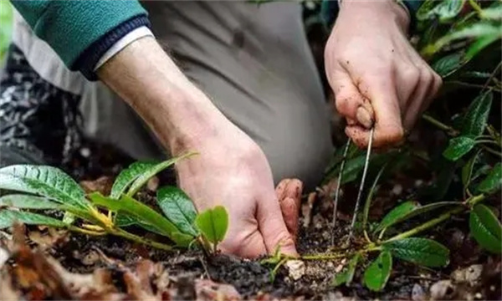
### how far away is the ribbed cuff @ (105, 45) from the camera in this shot
~151 cm

### how far away is the white shirt cuff @ (124, 43) from the camera in this shot
~151 cm

### how far away is the elongated leaf @ (137, 213) from the camera in this shot
~132 cm

### The ribbed cuff @ (105, 45): how long?
~9 cm

